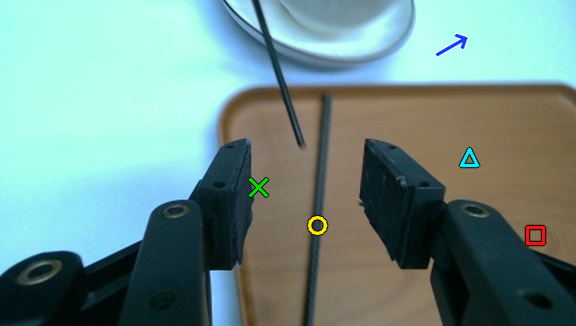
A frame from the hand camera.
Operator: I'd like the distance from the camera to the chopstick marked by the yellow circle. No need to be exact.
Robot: 19 centimeters
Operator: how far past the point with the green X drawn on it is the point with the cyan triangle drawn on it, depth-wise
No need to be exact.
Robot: 6 centimeters
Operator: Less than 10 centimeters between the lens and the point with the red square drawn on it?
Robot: No
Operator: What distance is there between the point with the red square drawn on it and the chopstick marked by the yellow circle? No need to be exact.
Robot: 19 centimeters
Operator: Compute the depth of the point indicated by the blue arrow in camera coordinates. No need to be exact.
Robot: 31 centimeters
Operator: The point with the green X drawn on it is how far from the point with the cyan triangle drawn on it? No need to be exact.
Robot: 18 centimeters
